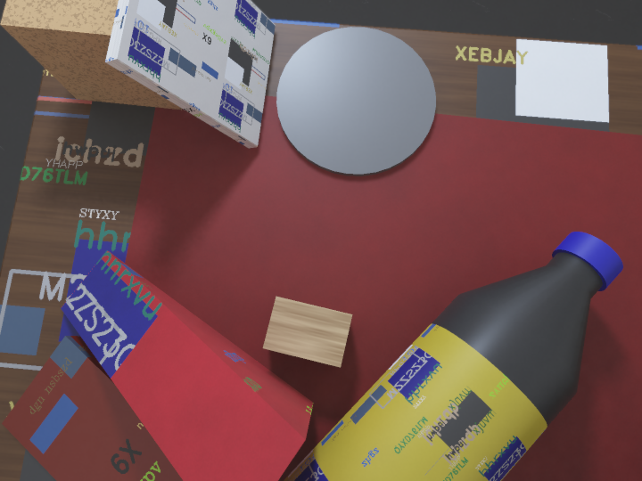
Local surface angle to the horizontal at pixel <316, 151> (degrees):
0
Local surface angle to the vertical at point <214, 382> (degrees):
54
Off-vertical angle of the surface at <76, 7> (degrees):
90
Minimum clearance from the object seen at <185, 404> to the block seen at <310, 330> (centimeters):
1.0
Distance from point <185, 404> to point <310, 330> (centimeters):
7.5
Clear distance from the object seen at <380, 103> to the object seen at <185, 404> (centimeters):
11.2
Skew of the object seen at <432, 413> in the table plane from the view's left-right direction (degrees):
45
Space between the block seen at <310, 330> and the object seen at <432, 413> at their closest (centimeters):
1.7
